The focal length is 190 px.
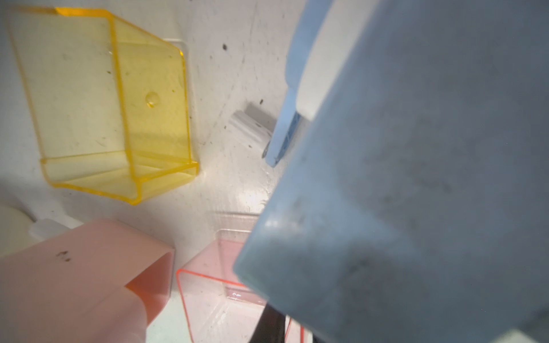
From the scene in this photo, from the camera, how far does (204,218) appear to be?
113mm

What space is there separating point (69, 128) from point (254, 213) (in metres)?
0.120

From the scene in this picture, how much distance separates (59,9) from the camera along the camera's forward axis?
90 millimetres

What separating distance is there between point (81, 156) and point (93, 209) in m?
0.035

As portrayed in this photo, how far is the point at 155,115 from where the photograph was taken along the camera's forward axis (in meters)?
0.096

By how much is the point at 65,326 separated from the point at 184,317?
0.262 ft

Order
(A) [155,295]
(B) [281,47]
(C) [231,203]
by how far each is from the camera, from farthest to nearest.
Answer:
(A) [155,295]
(C) [231,203]
(B) [281,47]

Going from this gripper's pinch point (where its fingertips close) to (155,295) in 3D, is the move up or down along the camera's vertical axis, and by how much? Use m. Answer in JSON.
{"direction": "down", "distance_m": 0.027}

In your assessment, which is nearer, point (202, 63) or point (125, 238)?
point (202, 63)

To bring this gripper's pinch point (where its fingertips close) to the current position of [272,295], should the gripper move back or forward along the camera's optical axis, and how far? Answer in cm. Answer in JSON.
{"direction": "back", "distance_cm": 4.7}

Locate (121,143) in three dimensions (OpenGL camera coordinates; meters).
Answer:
(-0.092, 0.018, -0.109)

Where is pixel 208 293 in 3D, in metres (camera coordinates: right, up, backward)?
(-0.051, -0.074, -0.130)

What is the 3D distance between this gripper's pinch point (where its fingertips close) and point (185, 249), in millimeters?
74

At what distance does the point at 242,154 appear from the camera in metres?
0.097

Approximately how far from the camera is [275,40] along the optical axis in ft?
0.262

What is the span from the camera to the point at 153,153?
9.7 centimetres

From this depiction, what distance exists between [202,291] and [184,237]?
4.0cm

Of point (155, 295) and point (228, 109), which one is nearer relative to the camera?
point (228, 109)

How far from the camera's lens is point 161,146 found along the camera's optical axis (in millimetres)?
99

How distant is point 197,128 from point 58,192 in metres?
0.119

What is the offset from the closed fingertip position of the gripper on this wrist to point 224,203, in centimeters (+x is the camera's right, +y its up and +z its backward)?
(-3.8, 3.7, -1.3)

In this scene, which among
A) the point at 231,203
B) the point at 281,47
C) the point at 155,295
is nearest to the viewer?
the point at 281,47

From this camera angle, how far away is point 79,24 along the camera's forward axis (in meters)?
0.093

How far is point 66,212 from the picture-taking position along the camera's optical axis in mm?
135

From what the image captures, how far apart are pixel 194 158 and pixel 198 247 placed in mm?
54

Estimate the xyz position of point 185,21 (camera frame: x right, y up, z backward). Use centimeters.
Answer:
(-4.3, 6.4, -8.4)

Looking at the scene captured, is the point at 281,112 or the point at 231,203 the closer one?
the point at 281,112
